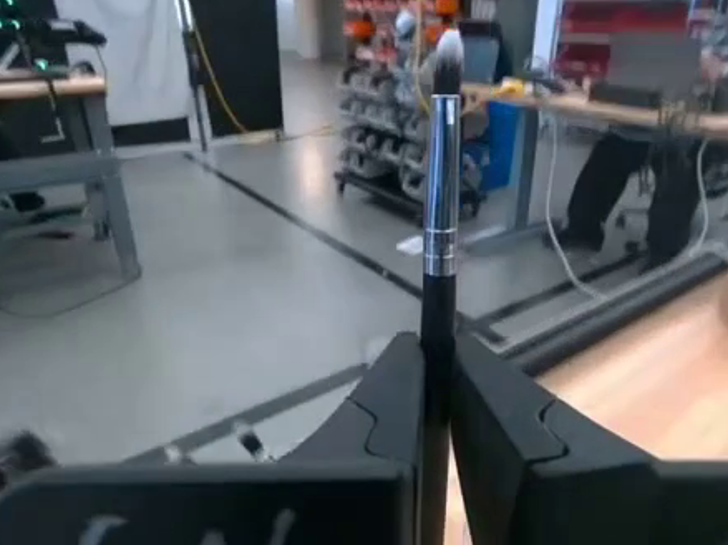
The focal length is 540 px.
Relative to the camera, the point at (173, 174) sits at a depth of 13ft.
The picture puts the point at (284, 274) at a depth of 8ft.
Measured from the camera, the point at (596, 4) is 12ft away.
